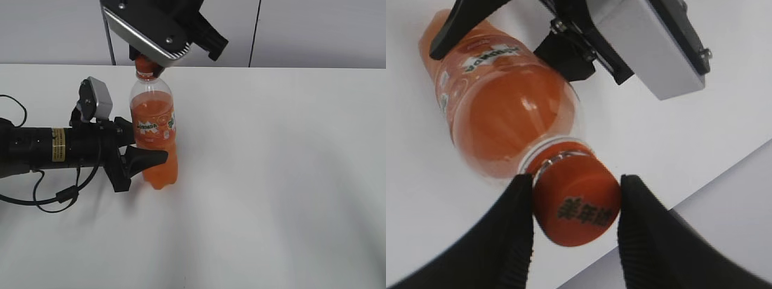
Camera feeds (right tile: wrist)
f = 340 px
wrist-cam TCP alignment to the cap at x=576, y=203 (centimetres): 0.1 to the left / 1.0 up
